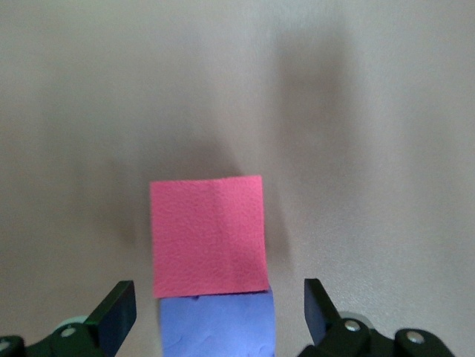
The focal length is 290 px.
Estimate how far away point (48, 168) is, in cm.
22.3
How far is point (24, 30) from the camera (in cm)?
23.3
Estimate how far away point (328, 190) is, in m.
0.208
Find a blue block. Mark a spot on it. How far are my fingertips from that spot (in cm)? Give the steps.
Where the fingertips would meet: at (220, 284), depth ≈ 16.4 cm
Blue block: at (233, 325), depth ≈ 13.8 cm
Forward = object depth - fingertip depth = 13.8 - 16.4 = -2.6 cm
Right of the fingertips ≈ 0.8 cm
Down from the fingertips ≈ 1.1 cm
Total distance = √(forward² + right² + down²) = √((-2.6)² + 0.8² + 1.1²) = 2.9 cm
